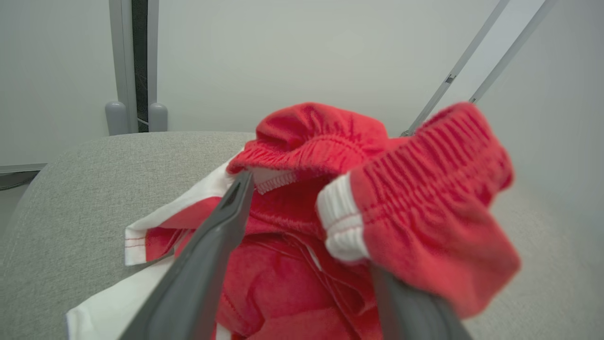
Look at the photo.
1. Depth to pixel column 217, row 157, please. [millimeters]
Roughly 278 millimeters
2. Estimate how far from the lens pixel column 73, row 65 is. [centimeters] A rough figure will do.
Roughly 40 centimeters
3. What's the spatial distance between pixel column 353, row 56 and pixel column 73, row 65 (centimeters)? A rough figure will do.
Roughly 64 centimeters
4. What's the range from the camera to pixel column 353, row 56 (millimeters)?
Roughly 659 millimeters
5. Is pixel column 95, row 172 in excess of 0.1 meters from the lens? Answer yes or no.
Yes
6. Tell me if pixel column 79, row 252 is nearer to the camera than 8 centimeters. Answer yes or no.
No
